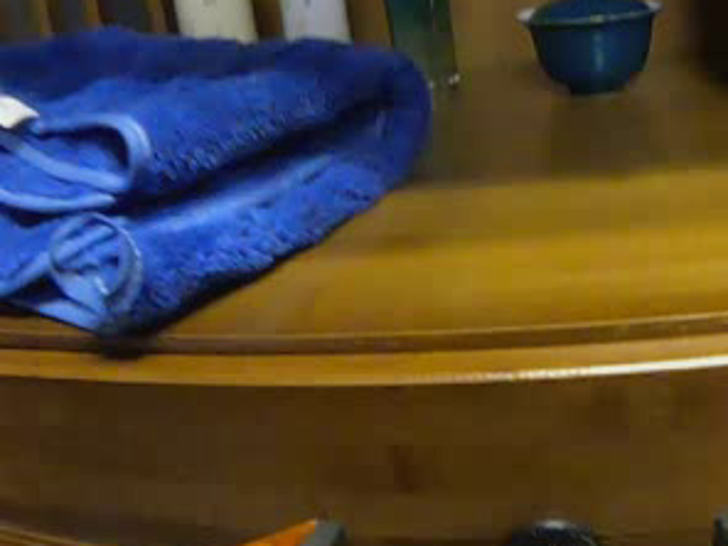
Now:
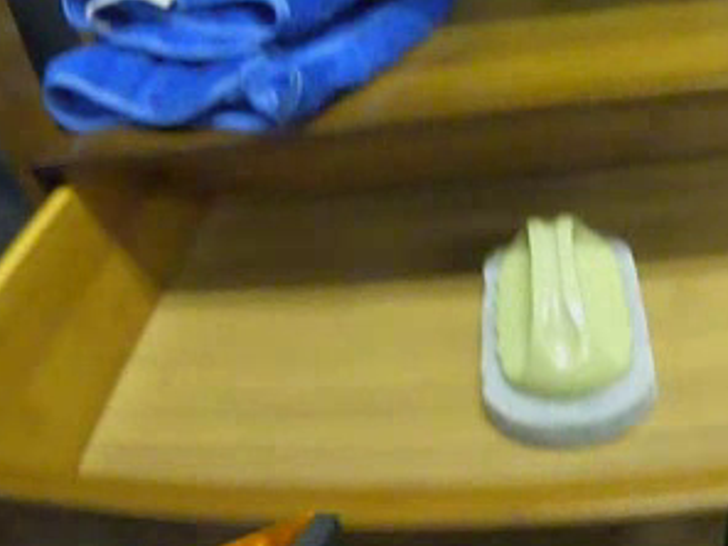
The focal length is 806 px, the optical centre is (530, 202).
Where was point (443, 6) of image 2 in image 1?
[406, 160]
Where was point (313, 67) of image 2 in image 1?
[176, 240]
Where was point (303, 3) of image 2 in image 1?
[175, 141]
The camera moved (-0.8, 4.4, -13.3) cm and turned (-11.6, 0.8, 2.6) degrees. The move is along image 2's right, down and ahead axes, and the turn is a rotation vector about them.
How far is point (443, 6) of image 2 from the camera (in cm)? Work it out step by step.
In image 1: (406, 160)
Lens distortion: too large to triangulate
Depth ≈ 44.1 cm
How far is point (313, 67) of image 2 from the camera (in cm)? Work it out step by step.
In image 1: (176, 240)
Lens distortion: too large to triangulate
Depth ≈ 34.1 cm
